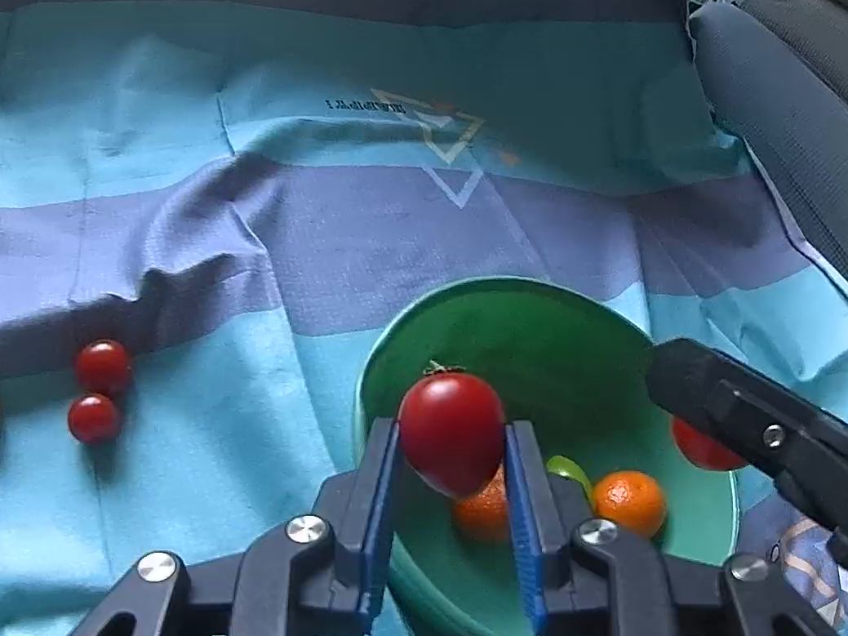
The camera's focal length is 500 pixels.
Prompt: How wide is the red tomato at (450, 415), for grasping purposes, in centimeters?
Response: 2.5 centimeters

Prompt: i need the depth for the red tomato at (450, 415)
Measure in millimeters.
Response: 115 millimeters

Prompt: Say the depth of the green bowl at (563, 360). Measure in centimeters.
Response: 30.6 centimeters

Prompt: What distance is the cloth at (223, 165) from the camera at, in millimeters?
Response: 318 millimeters

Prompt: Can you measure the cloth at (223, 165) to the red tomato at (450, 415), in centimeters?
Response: 29.1 centimeters

